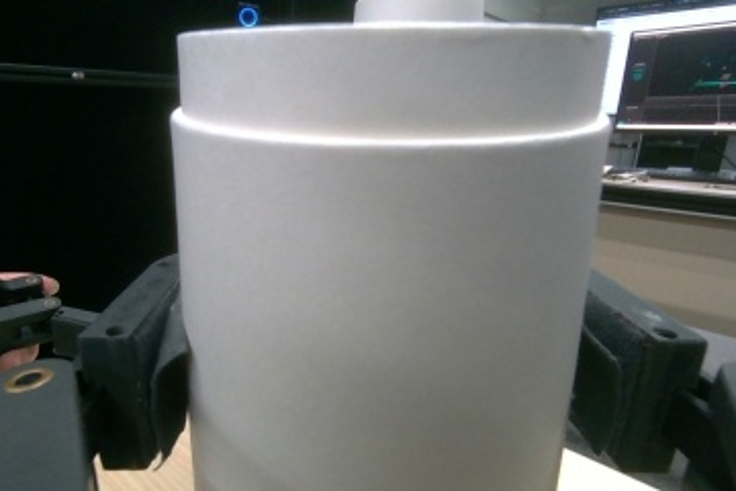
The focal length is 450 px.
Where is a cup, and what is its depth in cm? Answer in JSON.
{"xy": [391, 266], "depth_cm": 5.0}
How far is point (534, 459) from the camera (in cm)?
6.5
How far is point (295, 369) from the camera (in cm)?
5.6
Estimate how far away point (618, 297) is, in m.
0.08
